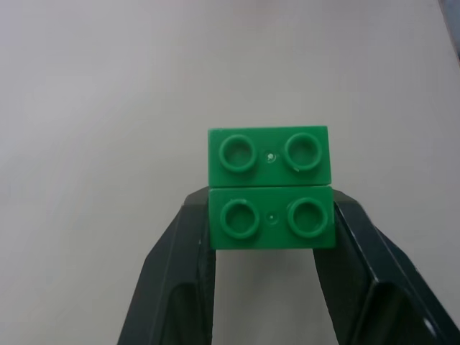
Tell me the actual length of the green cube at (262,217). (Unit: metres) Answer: 0.033
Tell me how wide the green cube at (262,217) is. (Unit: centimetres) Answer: 1.6
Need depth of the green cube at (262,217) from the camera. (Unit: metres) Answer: 0.076
